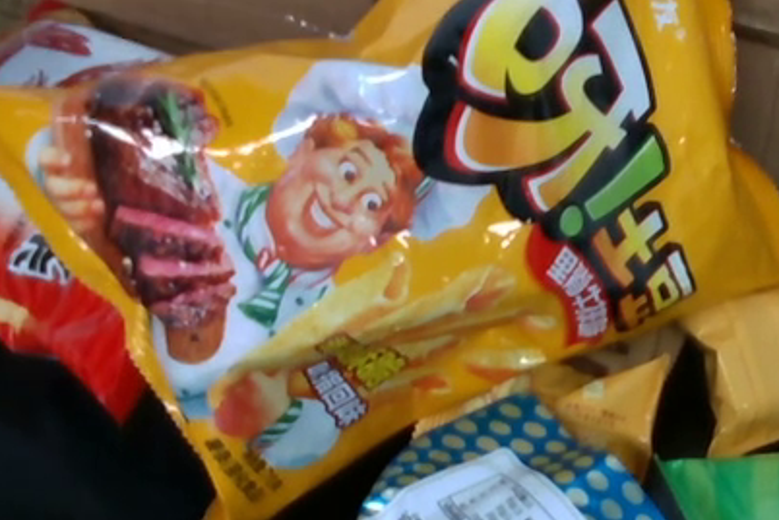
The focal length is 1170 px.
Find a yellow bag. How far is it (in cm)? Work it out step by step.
Location: (353, 231)
Endpoints: (119, 309), (724, 121)
Size in pixels = √((724 − 119)² + (309 − 121)²) = 634 px
Physical size ≈ 20.1 cm
Distance from the camera = focal length × physical size ÷ size in pixels = 1170 × 20.1 ÷ 634 = 37.1 cm
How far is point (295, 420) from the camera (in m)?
0.381
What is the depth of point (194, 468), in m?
0.435
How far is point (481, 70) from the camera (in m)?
0.350
